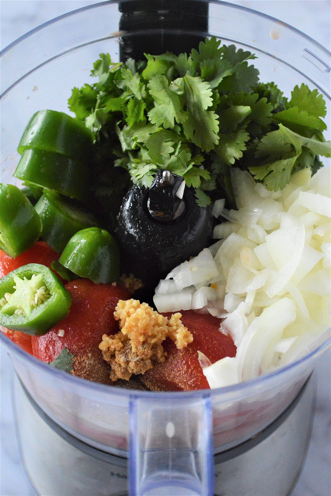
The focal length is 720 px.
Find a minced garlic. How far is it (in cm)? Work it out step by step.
Position in the image: (140, 339)
Edge pixels: (106, 360), (180, 314)
Apparent size = √((180 − 106)² + (360 − 314)²) = 87 px
True size ≈ 3.9 cm
Depth = focal length × true size ÷ apparent size = 720 × 3.9 ÷ 87 = 32.3 cm
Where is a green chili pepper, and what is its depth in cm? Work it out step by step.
Position in the image: (57, 136)
Edge pixels: (25, 128), (91, 143)
Apparent size = √((91 − 25)² + (143 − 128)²) = 68 px
True size ≈ 3.6 cm
Depth = focal length × true size ÷ apparent size = 720 × 3.6 ÷ 68 = 38.1 cm
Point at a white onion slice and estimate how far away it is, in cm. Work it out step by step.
Position in the image: (264, 338)
Edge pixels: (241, 377), (288, 298)
Apparent size = √((288 − 241)² + (377 − 298)²) = 92 px
True size ≈ 4.2 cm
Depth = focal length × true size ÷ apparent size = 720 × 4.2 ÷ 92 = 32.9 cm
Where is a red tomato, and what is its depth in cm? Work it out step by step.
Position in the image: (83, 328)
Edge pixels: (73, 373), (103, 285)
Apparent size = √((103 − 73)² + (373 − 285)²) = 93 px
True size ≈ 4.3 cm
Depth = focal length × true size ÷ apparent size = 720 × 4.3 ÷ 93 = 33.3 cm
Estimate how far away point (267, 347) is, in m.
0.330
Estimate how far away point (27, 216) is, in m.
0.351
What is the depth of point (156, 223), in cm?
35.5
